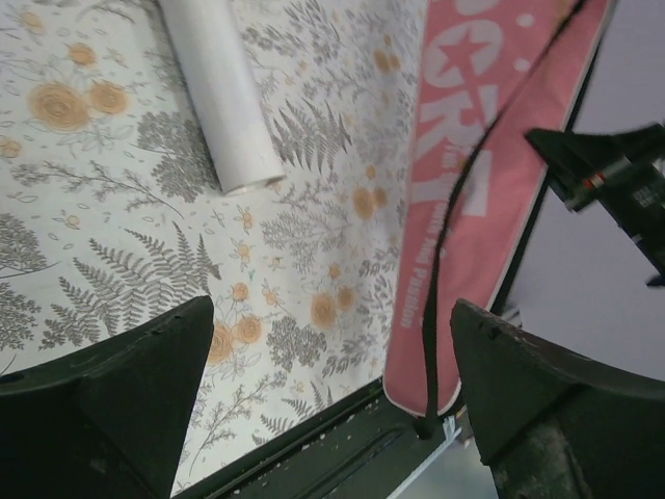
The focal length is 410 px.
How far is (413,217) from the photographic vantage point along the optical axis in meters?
0.483

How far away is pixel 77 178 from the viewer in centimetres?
32.6

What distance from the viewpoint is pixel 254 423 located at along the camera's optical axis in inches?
15.84

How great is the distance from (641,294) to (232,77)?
780mm

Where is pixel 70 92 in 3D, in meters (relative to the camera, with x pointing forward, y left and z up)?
(0.332, 0.218, 0.134)

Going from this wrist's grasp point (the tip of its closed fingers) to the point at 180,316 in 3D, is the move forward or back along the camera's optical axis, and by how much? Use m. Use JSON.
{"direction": "back", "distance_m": 0.031}

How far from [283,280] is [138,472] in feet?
1.188

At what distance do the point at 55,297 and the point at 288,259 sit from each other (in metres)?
0.228

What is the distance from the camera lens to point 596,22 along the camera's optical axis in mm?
405

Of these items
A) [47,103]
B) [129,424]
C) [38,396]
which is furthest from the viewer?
[47,103]

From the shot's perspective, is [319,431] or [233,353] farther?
[319,431]

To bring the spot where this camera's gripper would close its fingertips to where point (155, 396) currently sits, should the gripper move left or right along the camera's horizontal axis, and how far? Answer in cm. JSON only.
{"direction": "left", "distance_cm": 4.3}

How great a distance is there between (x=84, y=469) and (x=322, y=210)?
45.4 cm

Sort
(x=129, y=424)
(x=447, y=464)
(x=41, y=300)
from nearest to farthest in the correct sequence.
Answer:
1. (x=129, y=424)
2. (x=41, y=300)
3. (x=447, y=464)

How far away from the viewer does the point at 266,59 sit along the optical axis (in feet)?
1.603

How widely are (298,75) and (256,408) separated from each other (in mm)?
405

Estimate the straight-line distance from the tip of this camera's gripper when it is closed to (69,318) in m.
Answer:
0.257

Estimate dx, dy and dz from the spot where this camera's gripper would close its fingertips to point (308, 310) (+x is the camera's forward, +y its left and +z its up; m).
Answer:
(0.324, 0.028, -0.047)

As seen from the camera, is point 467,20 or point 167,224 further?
point 467,20

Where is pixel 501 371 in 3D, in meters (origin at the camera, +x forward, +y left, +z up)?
(0.102, -0.043, -0.030)

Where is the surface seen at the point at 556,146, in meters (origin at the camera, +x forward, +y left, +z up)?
(0.421, -0.233, 0.112)

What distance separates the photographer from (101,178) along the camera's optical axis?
0.338 m

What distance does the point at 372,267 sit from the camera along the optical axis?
1.859 feet

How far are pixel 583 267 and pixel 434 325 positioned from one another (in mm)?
514

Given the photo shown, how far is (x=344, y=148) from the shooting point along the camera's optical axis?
56.5cm

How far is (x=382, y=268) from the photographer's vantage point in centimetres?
58.3

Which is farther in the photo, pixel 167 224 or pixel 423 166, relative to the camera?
pixel 423 166
